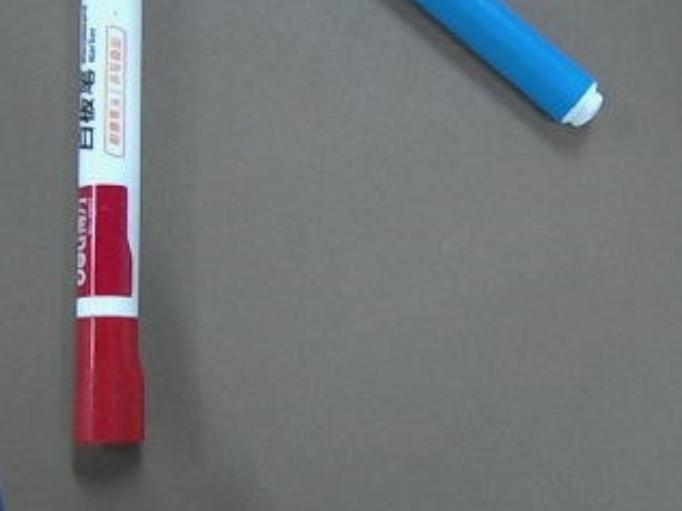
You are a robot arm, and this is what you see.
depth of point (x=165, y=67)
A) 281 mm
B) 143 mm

A) 281 mm

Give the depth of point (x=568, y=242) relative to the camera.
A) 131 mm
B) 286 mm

B) 286 mm

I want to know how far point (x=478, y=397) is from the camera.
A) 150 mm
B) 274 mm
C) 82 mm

B) 274 mm

